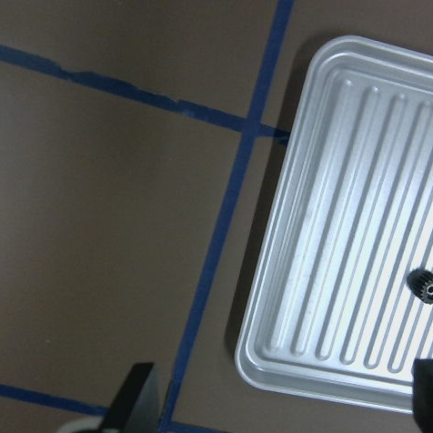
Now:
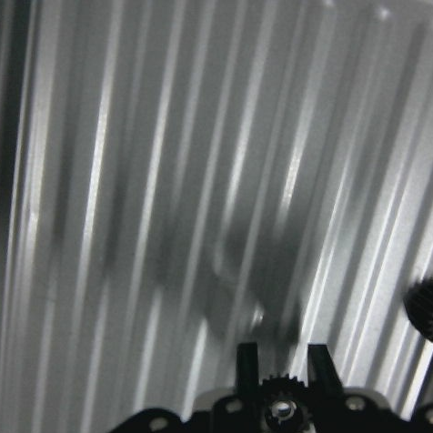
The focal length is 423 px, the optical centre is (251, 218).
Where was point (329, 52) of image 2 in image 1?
out of view
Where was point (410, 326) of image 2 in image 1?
out of view
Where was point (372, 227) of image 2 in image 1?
out of view
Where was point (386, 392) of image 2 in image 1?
out of view
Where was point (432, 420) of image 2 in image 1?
on the gripper
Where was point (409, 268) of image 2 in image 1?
out of view
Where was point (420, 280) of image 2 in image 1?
out of view
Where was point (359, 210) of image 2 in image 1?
out of view
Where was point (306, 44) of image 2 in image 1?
out of view
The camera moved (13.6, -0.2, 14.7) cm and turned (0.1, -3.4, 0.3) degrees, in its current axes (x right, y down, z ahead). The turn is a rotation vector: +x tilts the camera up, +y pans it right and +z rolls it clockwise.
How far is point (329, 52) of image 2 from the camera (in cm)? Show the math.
Match in image 1: out of view, so can't triangulate
Depth by eye ≈ 14.5 cm
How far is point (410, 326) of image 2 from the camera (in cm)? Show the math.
Match in image 1: out of view, so can't triangulate
Depth by eye ≈ 16.8 cm
